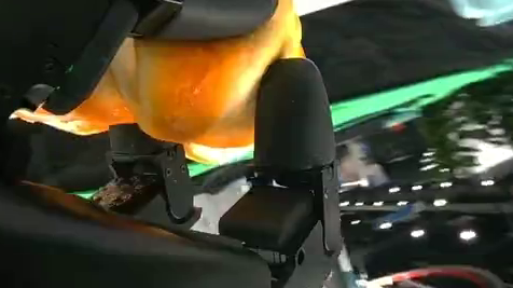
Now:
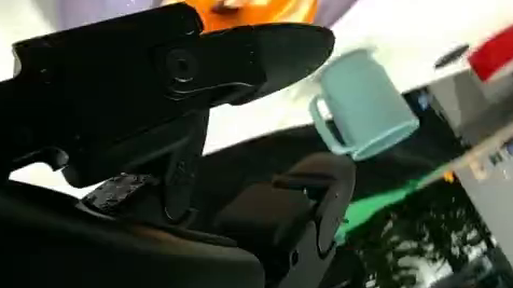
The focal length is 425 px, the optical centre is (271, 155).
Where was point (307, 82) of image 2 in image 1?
out of view
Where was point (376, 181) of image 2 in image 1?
[471, 55]
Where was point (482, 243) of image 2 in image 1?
out of view
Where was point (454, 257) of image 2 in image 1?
out of view
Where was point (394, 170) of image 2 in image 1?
[493, 44]
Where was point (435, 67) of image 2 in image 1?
out of view
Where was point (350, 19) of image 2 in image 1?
out of view
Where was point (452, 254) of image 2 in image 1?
out of view
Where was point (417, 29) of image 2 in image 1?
out of view
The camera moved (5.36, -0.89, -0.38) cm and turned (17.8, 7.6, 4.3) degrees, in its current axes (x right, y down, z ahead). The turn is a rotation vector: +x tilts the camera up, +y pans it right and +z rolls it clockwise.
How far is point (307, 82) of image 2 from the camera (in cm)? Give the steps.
Same point in image 1: out of view, so can't triangulate
Depth ~ 46.3 cm
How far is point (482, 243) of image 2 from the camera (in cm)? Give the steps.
Same point in image 1: out of view, so can't triangulate
Depth ~ 379.4 cm
